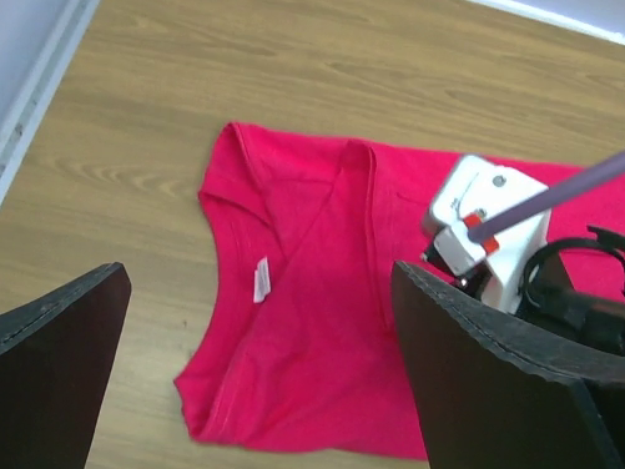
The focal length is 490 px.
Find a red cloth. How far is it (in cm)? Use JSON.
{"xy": [297, 371], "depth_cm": 34.1}
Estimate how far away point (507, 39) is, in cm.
52.9
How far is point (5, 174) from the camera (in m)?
0.384
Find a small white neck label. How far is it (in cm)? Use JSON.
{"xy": [262, 290], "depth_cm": 36.5}
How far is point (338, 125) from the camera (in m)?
0.448
